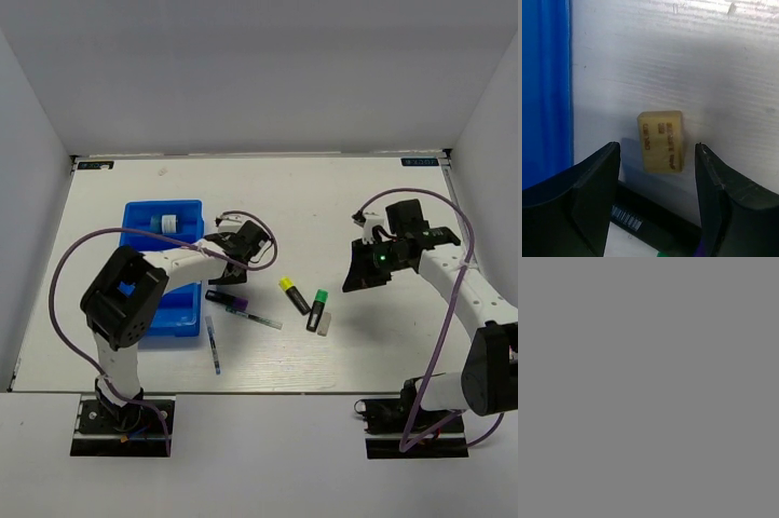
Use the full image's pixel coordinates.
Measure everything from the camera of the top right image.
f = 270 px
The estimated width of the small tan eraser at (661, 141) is 2.3 cm.
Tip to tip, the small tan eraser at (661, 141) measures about 3.4 cm.
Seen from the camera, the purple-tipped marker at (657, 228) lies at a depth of 15.7 cm.
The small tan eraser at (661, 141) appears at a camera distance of 14.2 cm.
